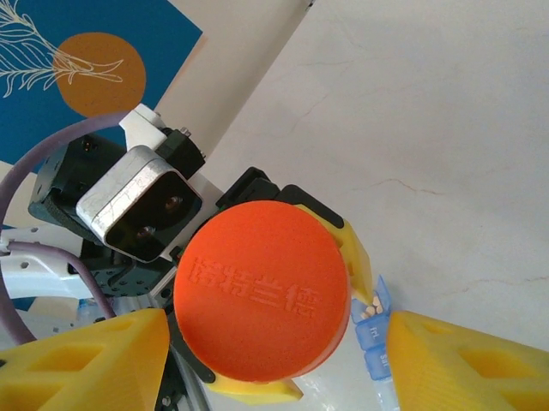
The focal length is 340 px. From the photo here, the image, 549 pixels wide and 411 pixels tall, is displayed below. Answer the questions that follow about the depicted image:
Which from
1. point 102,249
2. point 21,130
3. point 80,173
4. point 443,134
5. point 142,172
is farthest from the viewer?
point 21,130

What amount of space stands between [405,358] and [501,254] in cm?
30.6

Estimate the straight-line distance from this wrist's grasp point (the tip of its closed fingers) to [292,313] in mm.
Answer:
9

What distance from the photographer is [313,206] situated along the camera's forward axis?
0.178 meters

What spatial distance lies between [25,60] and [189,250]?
652 millimetres

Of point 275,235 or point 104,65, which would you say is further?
point 104,65

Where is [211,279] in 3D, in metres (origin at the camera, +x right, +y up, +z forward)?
(-0.017, -0.020, 0.092)

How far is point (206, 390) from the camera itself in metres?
0.502

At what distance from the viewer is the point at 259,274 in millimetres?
92

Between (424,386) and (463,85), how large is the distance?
0.439m

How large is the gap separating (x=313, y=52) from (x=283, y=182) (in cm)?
26.9

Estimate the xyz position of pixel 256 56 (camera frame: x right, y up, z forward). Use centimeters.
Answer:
(-3.8, 33.8, 75.9)

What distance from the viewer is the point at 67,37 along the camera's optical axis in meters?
0.569

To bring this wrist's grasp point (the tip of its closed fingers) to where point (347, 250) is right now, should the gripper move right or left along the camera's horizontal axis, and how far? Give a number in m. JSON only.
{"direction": "right", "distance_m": 0.034}

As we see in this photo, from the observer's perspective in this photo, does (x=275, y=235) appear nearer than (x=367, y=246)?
Yes

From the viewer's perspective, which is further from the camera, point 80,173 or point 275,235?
point 80,173

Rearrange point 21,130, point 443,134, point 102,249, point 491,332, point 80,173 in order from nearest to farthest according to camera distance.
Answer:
point 80,173 → point 102,249 → point 491,332 → point 443,134 → point 21,130

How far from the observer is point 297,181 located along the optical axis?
1.761ft

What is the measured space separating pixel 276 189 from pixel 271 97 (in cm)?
52.1

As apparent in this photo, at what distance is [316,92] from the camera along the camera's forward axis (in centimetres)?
58.5

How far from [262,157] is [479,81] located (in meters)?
0.348

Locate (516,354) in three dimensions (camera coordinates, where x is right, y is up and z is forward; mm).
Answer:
(49, -30, 67)

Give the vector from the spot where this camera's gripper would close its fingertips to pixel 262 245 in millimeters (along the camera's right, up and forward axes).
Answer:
(-4, 22, 1)

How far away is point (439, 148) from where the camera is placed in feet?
1.322

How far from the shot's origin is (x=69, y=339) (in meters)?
0.072

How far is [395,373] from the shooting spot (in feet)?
0.290

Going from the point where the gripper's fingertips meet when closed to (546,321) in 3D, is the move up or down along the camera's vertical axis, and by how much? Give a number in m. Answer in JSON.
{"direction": "down", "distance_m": 0.065}
